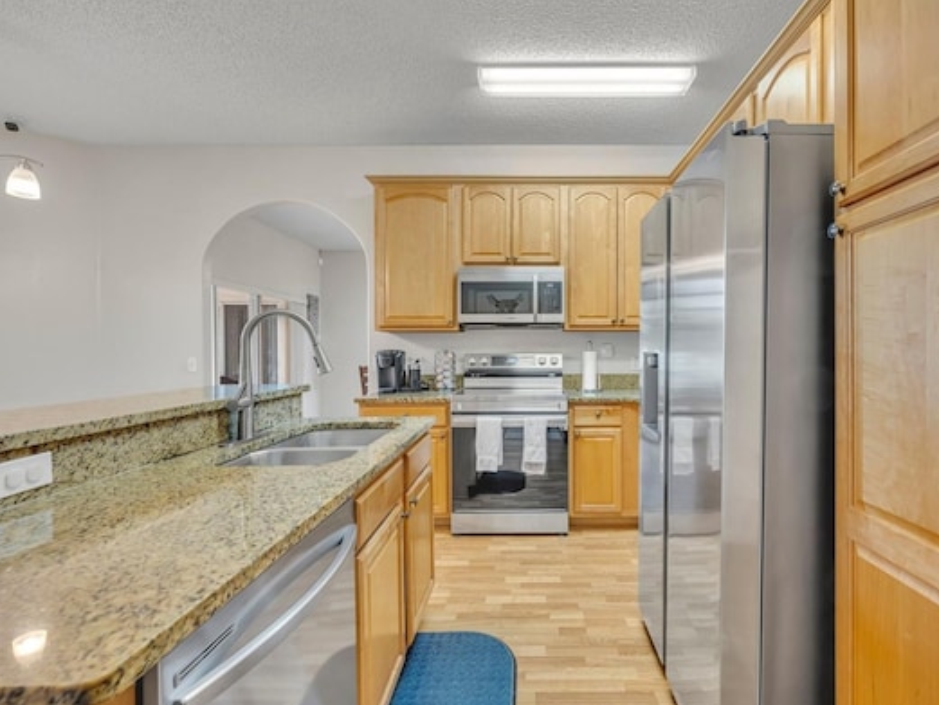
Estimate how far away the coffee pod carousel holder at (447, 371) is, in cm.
392.4
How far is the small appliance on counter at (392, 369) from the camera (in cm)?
374.4
